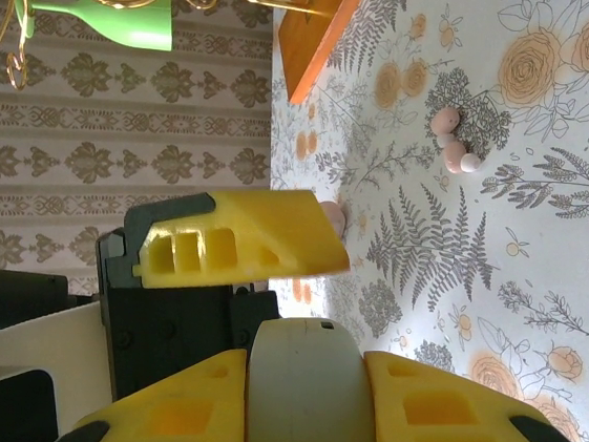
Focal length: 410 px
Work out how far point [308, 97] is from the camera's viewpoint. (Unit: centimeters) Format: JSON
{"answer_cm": 53.8}
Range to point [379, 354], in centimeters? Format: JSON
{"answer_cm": 8.7}
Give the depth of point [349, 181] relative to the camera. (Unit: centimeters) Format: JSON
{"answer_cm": 43.5}
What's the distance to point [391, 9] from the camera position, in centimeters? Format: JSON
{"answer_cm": 35.1}
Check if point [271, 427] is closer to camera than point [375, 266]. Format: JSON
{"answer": true}
